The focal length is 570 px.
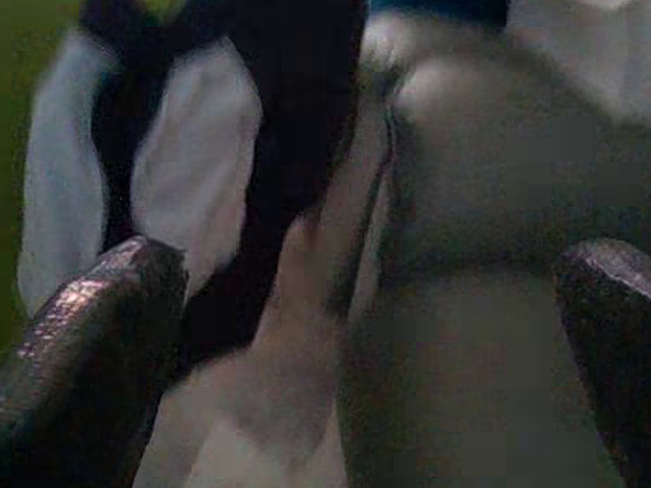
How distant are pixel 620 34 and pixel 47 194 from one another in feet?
1.675

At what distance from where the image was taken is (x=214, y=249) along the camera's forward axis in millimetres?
431

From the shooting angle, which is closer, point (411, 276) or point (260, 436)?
point (411, 276)

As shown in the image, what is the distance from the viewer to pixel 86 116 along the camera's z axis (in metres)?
0.286

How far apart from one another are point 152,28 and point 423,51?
403 mm

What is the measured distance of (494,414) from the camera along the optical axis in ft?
1.454

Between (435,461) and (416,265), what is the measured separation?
18.6cm

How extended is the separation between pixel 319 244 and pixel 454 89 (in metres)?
0.356

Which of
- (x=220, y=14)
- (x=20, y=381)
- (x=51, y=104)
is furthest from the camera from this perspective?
(x=220, y=14)

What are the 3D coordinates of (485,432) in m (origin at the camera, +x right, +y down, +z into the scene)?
(0.121, 0.143, 0.432)

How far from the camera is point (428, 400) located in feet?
1.501

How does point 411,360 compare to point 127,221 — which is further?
point 411,360

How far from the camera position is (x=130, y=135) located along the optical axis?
0.320 m

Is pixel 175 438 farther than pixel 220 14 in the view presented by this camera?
Yes

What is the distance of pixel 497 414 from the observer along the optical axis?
1.454 feet

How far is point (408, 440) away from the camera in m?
0.446

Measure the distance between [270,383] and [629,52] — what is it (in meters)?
0.685

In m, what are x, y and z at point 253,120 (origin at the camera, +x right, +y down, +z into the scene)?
(-0.054, -0.093, 0.416)

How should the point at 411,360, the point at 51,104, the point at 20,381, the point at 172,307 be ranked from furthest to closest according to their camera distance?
1. the point at 411,360
2. the point at 51,104
3. the point at 172,307
4. the point at 20,381

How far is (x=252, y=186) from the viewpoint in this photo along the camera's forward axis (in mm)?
455

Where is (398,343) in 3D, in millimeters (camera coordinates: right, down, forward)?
(64, 88, 504)

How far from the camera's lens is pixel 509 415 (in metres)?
0.443
